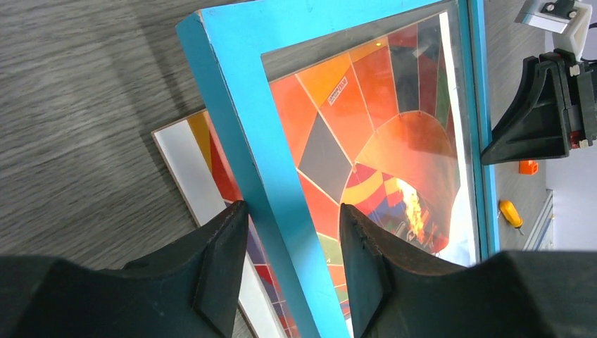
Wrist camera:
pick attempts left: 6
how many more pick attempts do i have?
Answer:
6 pick attempts
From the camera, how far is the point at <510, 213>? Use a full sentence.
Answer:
The distance from the camera to the point at <510, 213> is 47.4cm.
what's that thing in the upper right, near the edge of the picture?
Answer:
it's a black gripper on another robot arm.
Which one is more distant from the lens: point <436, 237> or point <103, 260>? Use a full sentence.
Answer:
When point <436, 237> and point <103, 260> are compared by camera distance, the farther is point <436, 237>.
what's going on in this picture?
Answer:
a black gripper is reaching toward a blue-edged box with a clear window and colorful geometric artwork, on a wood-grain table with another gripper nearby.
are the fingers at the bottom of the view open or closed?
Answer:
they're open, with a clear gap between them.
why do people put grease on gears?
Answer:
it cuts down friction and wear where the teeth rub together.
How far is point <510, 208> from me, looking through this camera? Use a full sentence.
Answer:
The photo places point <510, 208> at a depth of 46.9cm.
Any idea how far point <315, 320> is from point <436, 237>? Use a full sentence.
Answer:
The Euclidean distance from point <315, 320> to point <436, 237> measures 22.4cm.
